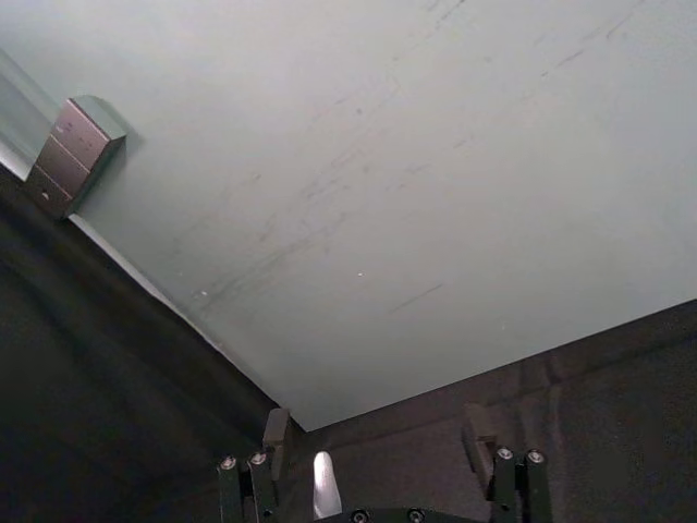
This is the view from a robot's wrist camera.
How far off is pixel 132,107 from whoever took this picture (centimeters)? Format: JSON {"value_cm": 69.9}
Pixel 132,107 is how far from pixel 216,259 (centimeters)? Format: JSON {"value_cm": 29.8}
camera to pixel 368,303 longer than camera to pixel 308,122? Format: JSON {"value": true}
